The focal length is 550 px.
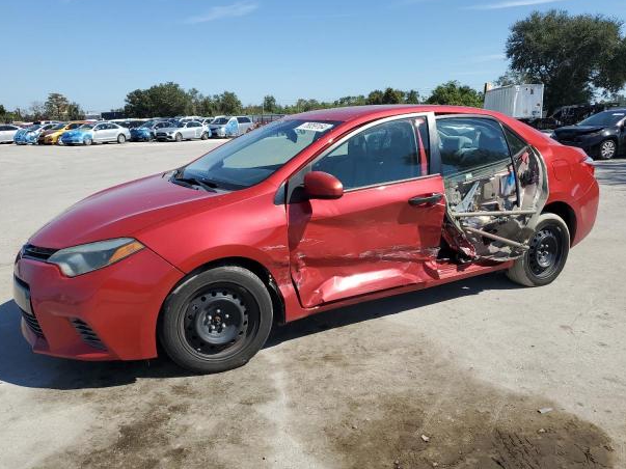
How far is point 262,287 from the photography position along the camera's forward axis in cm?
343

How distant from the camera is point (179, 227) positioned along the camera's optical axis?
321 centimetres

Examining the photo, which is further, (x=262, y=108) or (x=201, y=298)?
(x=262, y=108)

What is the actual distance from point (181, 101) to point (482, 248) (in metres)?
79.0

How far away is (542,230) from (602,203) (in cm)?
473

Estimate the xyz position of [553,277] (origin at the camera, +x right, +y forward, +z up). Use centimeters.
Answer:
(222, 504, -40)

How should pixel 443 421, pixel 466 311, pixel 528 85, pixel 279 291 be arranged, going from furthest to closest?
pixel 528 85, pixel 466 311, pixel 279 291, pixel 443 421

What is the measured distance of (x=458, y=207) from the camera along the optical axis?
4.28 metres

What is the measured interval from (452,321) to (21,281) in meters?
3.06

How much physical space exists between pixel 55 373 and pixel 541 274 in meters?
4.05

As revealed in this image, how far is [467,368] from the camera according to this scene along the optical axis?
3535 mm

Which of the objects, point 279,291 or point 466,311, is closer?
point 279,291

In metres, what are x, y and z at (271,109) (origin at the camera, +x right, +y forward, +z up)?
(-5.91, 77.55, 17.79)

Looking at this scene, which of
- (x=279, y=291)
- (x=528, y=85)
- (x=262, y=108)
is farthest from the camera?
(x=262, y=108)

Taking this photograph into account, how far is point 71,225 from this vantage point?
11.4ft

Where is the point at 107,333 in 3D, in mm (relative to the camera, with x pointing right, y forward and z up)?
(-1172, 3094, -565)

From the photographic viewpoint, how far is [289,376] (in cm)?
347

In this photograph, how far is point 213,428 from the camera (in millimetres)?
2915

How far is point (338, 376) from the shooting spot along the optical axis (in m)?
3.45

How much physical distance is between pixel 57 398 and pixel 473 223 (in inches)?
127

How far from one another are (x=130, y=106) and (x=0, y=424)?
83252mm

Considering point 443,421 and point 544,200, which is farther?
point 544,200

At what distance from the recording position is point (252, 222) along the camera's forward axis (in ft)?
11.1
